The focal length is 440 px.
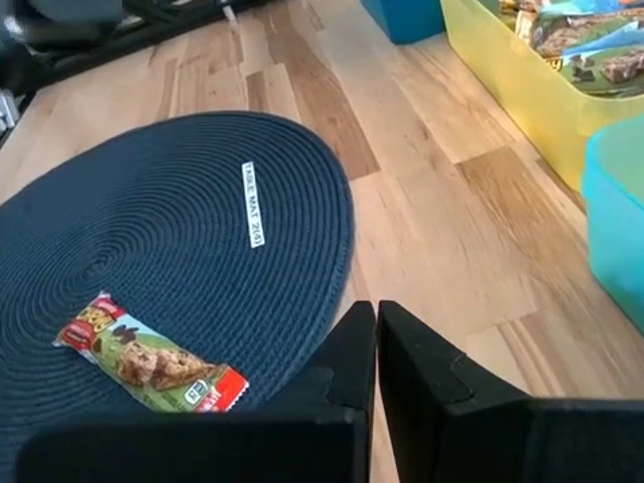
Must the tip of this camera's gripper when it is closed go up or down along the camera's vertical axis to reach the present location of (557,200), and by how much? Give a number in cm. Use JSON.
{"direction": "up", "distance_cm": 4.2}

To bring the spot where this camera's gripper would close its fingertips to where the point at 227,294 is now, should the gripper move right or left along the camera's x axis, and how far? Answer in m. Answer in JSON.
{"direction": "left", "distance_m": 0.067}

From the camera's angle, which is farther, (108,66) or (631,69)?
(108,66)

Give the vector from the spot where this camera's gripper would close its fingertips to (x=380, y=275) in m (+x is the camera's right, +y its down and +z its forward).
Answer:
(0.020, 0.000, 0.140)

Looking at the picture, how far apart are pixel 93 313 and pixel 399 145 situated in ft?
0.753

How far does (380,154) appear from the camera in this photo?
32.1 centimetres

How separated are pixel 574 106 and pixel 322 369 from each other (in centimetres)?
20.1

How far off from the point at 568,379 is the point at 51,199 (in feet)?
1.382

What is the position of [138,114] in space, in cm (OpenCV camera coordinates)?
(-19.3, -13.4, 47.8)

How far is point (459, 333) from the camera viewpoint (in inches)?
8.37

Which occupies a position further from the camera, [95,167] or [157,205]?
[95,167]

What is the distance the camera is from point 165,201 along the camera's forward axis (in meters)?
0.352

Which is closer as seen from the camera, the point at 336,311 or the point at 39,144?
the point at 336,311

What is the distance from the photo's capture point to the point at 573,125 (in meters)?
0.219

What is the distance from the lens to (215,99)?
45.1cm

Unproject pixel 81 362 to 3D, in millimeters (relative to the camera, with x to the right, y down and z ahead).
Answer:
(-141, 71, 264)

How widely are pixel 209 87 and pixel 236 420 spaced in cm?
48.4

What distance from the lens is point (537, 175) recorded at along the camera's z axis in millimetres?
267

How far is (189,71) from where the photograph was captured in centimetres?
52.0

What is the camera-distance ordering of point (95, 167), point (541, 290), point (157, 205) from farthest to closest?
point (95, 167) > point (157, 205) > point (541, 290)

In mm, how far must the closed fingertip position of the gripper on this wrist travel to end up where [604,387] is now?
130

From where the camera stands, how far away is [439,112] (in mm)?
336

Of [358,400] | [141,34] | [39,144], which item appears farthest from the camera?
[141,34]

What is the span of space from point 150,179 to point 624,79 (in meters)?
0.352

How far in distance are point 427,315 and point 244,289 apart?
0.108 meters

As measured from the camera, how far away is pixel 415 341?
3.28 inches

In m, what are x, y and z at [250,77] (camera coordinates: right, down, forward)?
(-0.074, -0.169, 0.465)
